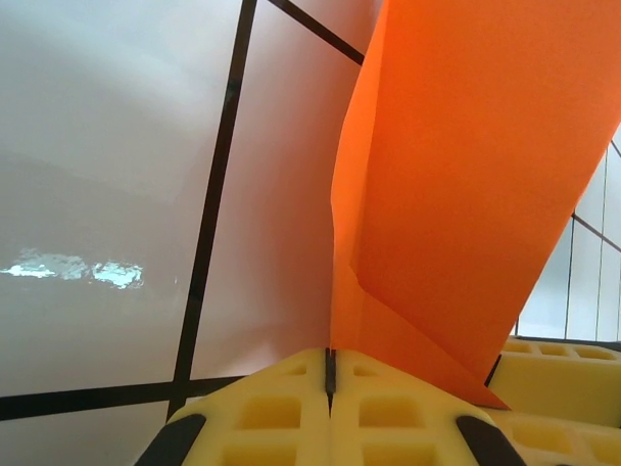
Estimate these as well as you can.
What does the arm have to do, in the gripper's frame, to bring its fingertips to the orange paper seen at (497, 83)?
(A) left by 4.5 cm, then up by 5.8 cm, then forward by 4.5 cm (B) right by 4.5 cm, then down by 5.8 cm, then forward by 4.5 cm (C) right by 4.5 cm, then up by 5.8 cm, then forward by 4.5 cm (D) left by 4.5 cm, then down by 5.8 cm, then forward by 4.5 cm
C
